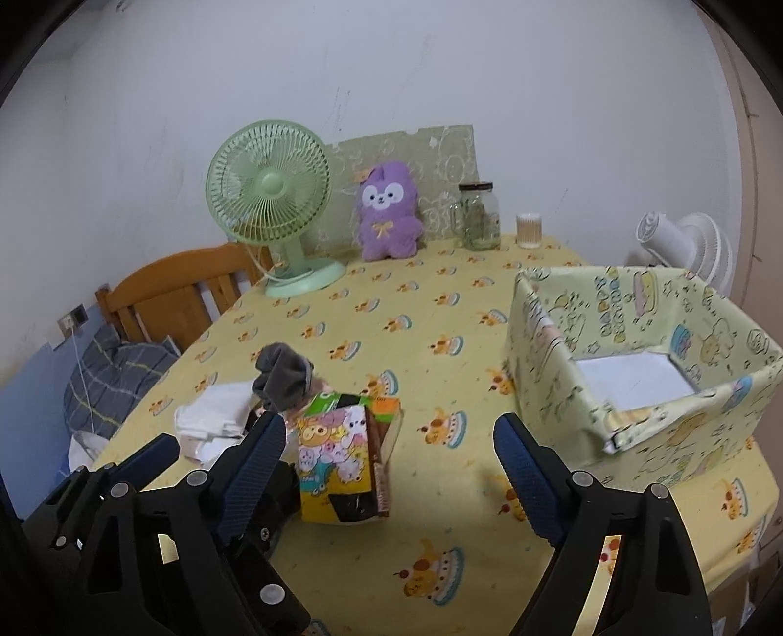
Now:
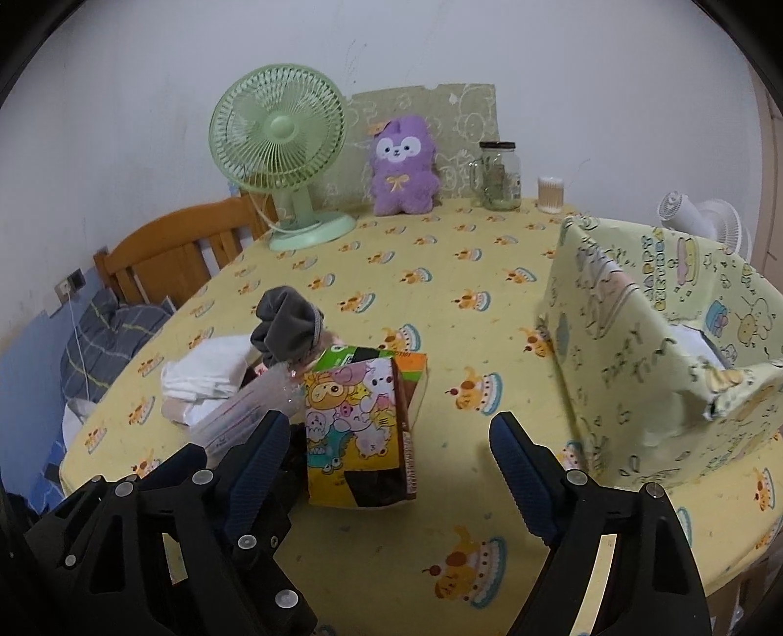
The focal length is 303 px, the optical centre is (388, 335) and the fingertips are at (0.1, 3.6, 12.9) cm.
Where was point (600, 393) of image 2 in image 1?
[539, 428]
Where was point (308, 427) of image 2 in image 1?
[300, 460]
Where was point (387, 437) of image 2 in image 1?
[361, 467]
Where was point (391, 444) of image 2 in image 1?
[364, 472]
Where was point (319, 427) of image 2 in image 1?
[309, 460]
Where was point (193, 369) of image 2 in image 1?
[203, 412]
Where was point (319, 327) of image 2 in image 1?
[309, 377]
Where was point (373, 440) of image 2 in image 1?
[350, 469]
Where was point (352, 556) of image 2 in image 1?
[337, 562]
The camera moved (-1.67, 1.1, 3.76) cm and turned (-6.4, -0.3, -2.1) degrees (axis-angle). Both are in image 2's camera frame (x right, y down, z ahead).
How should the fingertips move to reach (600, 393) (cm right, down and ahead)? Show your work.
Same point in image 1: (539, 428)
Lens distortion: too large to triangulate
Depth by eye ≈ 11.6 cm
Right of the camera ≈ 10.0 cm
Down from the camera ≈ 2.8 cm
From the fingertips = (right, down, depth) − fingertips = (10.0, 2.8, 11.6) − (0.1, 3.6, 12.9) = (9.9, -0.8, -1.3) cm
Would the fingertips close on that exact spot? no
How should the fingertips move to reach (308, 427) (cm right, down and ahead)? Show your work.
Same point in image 1: (300, 460)
Lens distortion: small
With the camera's turn undone = (300, 460) rotated by (6.4, 0.3, 2.1) degrees = (301, 419)
Shift in y = 419 − 427 = -8 px, too small to triangulate
Depth by eye ≈ 14.4 cm
Right of the camera ≈ -4.1 cm
Down from the camera ≈ 4.7 cm
From the fingertips = (right, down, depth) − fingertips = (-4.1, 4.7, 14.4) − (0.1, 3.6, 12.9) = (-4.2, 1.1, 1.5) cm
Would the fingertips close on that exact spot? maybe
